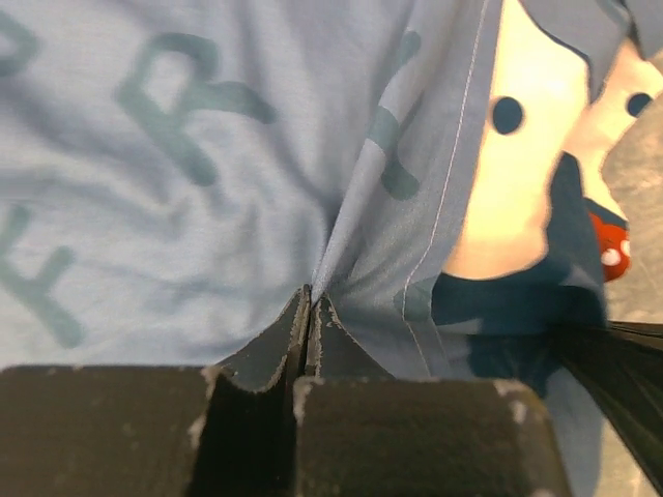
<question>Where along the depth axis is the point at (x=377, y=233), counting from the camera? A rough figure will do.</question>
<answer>Approximately 0.16 meters</answer>
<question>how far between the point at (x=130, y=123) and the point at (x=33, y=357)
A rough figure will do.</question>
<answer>Approximately 0.10 meters</answer>
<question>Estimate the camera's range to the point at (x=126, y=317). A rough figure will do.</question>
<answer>Approximately 0.16 meters</answer>
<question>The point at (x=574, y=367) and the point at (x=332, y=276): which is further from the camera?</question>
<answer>The point at (x=574, y=367)</answer>
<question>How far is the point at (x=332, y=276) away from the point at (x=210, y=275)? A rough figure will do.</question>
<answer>Approximately 0.05 meters</answer>
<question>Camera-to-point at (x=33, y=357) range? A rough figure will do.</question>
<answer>Approximately 0.16 meters</answer>
